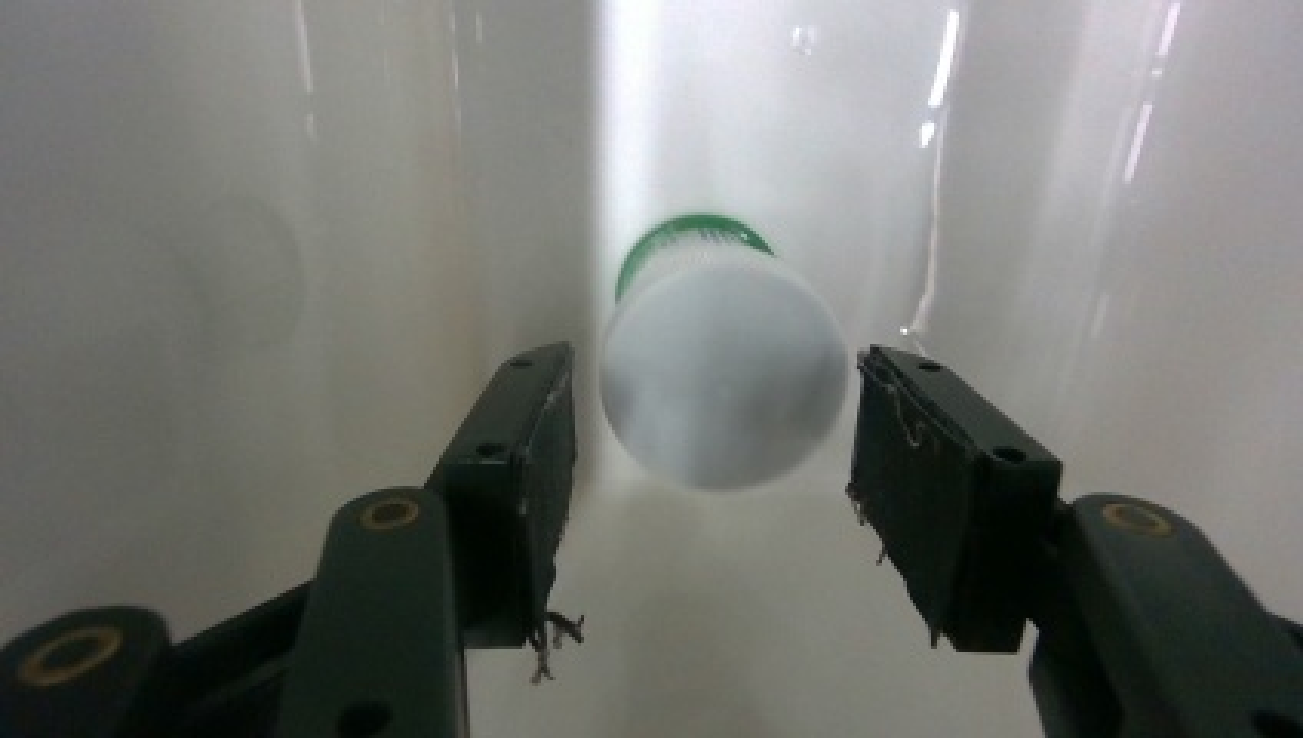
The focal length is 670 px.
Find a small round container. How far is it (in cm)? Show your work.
Location: (726, 361)
Edge pixels: (624, 446), (794, 277)
Size in the image = √((794 - 624)² + (446 - 277)²) = 240 px
True size ≈ 3.9 cm
Depth = focal length × true size / size in the image = 670 × 3.9 / 240 = 10.9 cm
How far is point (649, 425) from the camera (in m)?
0.115
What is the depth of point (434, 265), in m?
0.157
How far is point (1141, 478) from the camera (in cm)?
18.3
